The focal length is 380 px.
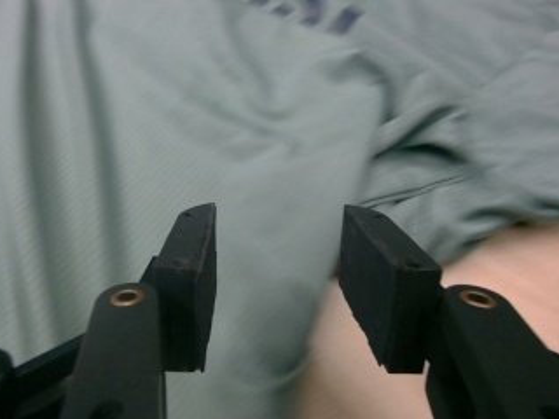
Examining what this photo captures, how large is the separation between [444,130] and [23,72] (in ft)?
0.731

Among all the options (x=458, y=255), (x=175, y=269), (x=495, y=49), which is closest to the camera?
(x=175, y=269)

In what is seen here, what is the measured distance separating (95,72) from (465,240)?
0.199 metres

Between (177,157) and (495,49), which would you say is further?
(495,49)

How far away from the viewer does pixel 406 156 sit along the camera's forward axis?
178 millimetres

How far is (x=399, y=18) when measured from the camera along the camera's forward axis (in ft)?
0.751

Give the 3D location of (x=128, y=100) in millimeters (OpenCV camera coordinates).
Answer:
(-78, -57, 190)

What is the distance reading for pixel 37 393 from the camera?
0.057 meters

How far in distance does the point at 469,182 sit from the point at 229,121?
0.366 ft

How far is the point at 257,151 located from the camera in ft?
0.579

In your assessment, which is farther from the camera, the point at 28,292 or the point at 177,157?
the point at 177,157

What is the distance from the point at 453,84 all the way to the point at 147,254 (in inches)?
6.77

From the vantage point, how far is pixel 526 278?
152mm

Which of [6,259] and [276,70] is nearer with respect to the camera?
[6,259]

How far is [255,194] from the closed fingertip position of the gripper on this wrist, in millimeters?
54

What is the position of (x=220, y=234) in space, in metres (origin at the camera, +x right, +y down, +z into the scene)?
(-0.024, 0.010, 0.153)

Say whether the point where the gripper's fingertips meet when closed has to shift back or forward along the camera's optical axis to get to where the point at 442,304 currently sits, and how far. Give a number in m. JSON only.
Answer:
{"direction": "back", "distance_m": 0.042}

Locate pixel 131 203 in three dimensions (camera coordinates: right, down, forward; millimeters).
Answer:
(-64, -3, 160)

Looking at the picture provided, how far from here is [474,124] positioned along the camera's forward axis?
18.8 cm

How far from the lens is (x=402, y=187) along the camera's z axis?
16.9 cm

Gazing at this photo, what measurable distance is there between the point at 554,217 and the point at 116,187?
185 millimetres

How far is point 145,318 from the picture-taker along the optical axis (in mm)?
62

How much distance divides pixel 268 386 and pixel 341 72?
15.7 cm

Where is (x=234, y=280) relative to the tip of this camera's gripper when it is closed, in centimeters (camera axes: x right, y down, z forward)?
(-1.6, 2.1, 3.2)

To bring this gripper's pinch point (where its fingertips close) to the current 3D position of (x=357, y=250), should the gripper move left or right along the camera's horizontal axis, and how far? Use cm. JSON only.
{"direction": "right", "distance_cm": 1.9}

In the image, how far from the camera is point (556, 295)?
5.87 inches

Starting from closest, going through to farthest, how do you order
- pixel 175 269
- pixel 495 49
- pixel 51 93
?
pixel 175 269
pixel 51 93
pixel 495 49
